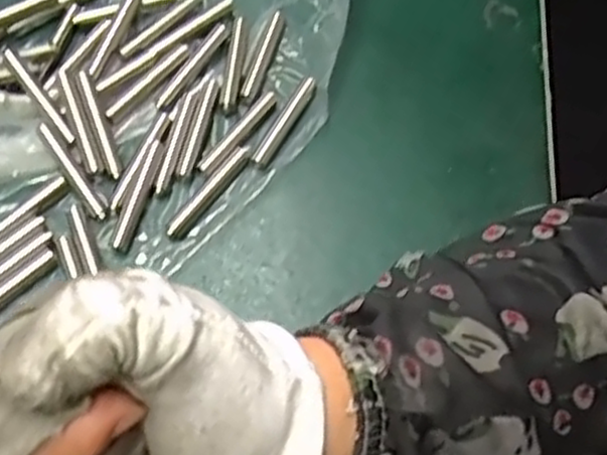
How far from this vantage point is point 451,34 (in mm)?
376

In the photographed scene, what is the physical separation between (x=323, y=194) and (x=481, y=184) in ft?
0.219

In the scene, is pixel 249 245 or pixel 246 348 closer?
pixel 246 348

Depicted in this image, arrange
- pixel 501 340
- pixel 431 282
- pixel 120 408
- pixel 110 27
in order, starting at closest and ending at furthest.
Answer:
pixel 120 408 → pixel 501 340 → pixel 431 282 → pixel 110 27

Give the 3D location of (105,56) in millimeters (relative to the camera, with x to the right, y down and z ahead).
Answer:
(-90, -77, 352)

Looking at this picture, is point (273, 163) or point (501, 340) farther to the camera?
point (273, 163)

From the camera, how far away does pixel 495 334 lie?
0.738 feet

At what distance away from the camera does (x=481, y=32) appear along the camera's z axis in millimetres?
371

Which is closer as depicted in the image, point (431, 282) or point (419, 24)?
point (431, 282)

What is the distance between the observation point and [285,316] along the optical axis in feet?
1.023

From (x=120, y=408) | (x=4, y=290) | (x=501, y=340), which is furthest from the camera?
(x=4, y=290)

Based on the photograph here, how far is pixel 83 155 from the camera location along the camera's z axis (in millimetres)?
331

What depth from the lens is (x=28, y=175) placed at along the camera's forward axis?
0.327 m

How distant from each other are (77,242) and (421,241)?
14.1cm

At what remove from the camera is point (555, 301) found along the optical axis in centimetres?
23.6

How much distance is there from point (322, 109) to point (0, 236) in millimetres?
146

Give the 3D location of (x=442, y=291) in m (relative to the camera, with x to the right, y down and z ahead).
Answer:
(0.042, 0.020, 0.240)

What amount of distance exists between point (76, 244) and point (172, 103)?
7.6cm

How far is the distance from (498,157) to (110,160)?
167 millimetres

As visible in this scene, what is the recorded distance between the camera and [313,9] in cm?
36.0

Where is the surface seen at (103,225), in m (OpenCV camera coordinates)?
(-0.084, -0.001, 0.324)

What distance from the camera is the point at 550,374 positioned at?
230 millimetres

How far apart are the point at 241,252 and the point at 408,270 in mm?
75
